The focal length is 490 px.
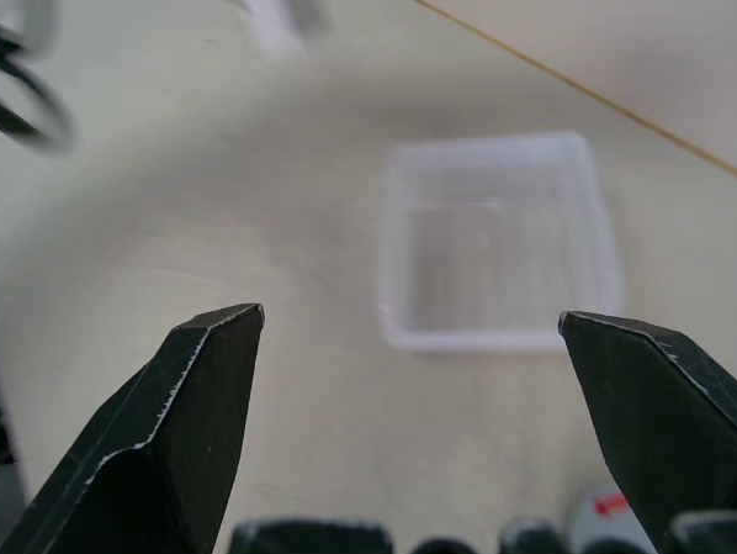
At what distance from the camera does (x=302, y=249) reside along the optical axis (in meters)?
0.283

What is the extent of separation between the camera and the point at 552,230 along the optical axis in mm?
261

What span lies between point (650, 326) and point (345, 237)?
21.3 centimetres

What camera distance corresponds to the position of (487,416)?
21.6 centimetres

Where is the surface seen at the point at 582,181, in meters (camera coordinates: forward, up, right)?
(0.270, 0.053, 0.120)

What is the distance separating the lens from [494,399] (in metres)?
0.220

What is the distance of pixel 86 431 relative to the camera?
6.0cm

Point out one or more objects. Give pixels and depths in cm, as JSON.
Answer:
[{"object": "box", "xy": [496, 239], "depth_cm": 26.6}]

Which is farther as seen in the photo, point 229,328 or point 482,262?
point 482,262

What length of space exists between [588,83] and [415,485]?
27.2 centimetres

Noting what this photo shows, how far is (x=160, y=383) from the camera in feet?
0.214

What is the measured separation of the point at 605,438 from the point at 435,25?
1.204 ft

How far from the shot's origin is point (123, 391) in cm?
6.5

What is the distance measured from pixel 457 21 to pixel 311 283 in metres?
0.249

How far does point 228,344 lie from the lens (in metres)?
0.083

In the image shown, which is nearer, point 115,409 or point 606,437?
point 115,409

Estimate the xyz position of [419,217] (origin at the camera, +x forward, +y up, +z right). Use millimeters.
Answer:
(281, 34, 30)

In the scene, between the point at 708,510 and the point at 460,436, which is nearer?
the point at 708,510
